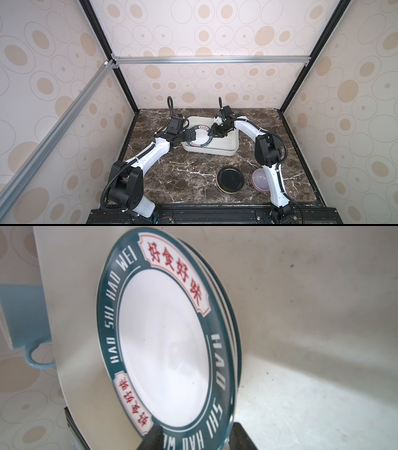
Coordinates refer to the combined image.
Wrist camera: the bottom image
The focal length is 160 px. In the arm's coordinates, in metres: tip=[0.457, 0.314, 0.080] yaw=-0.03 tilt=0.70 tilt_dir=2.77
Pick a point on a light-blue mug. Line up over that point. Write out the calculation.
Light-blue mug: at (23, 317)
Spot straight below the gripper: (212, 414)
Gap right in the image ≈ -0.250 m
Gap up in the image ≈ 0.048 m
Image right, in the arm's axes = (cos(yaw), sin(yaw)) = (cos(-0.03), sin(-0.03)) = (1.000, -0.030)
Image up, in the arm's axes = (-sin(yaw), cos(yaw)) = (0.030, 1.000)
Move = gap right × image right + gap up × image up = -0.250 × (1.000, -0.030) + 0.048 × (0.030, 1.000) = (-0.249, 0.056) m
Target = tip + move = (0.457, 0.314) + (-0.249, 0.056) = (0.208, 0.370) m
Distance to move = √((-0.249)² + 0.056²) = 0.255 m
Lined up before moving (within 0.02 m)? 0.255 ≥ 0.02, so no
